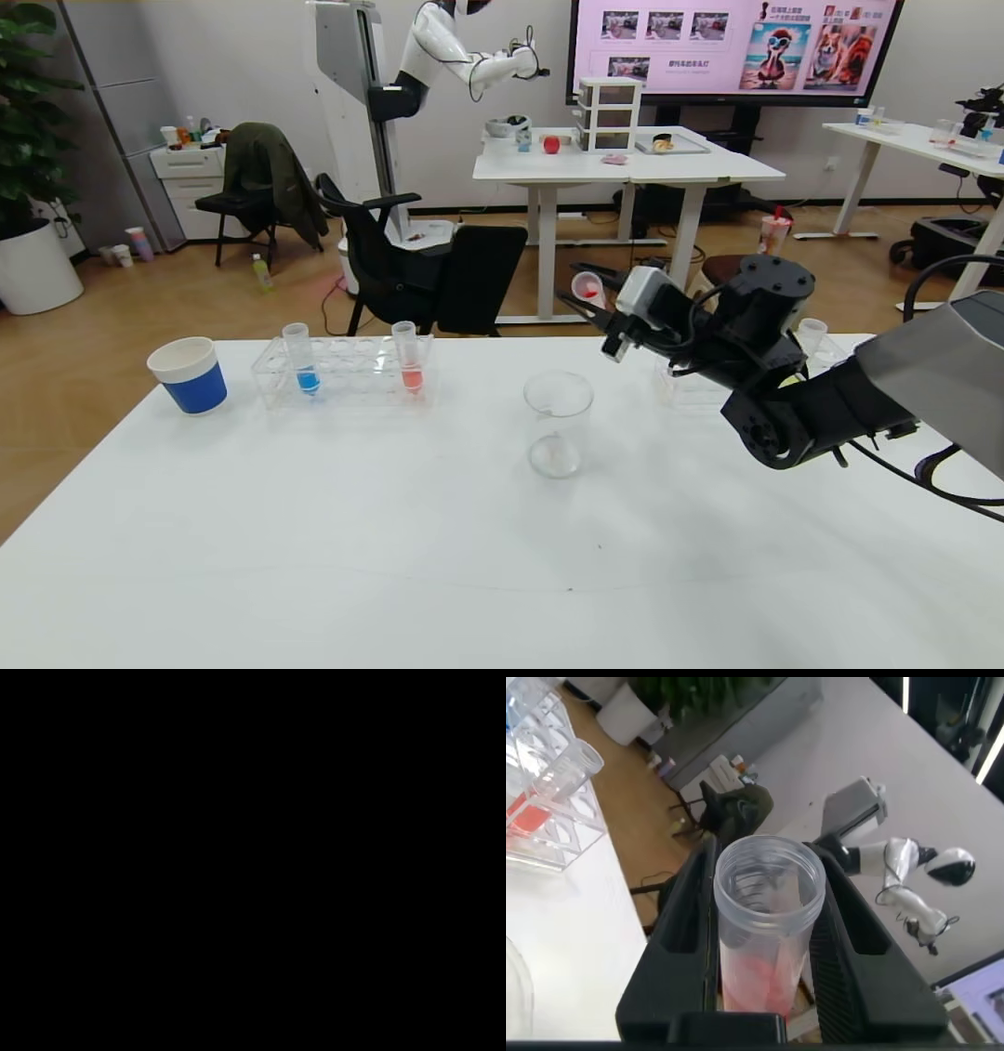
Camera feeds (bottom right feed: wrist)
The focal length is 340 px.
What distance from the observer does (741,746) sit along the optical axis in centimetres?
338.6

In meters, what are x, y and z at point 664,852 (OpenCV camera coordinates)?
(-0.639, -0.076, 2.332)

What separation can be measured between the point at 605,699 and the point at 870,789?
7.892ft

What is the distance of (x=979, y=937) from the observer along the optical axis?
8.620ft

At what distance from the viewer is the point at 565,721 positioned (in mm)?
410

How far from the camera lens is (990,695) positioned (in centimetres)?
393.8

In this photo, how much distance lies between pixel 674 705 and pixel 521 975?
293.1cm

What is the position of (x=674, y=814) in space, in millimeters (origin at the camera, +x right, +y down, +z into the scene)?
(-716, -437, 2957)

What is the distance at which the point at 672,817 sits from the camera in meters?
2.91

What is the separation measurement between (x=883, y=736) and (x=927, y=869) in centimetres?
187.5

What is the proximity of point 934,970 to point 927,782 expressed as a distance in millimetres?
1566

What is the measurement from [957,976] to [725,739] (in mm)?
2683

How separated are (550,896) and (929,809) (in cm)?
317.5

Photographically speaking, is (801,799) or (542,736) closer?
(542,736)

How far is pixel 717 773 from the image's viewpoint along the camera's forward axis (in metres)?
3.26

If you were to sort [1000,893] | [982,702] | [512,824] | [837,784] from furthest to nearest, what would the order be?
[982,702]
[837,784]
[1000,893]
[512,824]

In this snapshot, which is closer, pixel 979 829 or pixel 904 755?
pixel 979 829

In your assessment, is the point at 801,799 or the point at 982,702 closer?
the point at 801,799

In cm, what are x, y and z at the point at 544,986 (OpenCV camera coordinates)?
(-16.4, 9.6, 25.1)

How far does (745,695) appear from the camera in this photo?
10.067 feet

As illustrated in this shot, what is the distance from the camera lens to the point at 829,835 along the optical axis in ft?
6.11

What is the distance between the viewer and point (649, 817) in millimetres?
2487

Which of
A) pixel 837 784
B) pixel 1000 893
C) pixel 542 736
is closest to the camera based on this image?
pixel 542 736
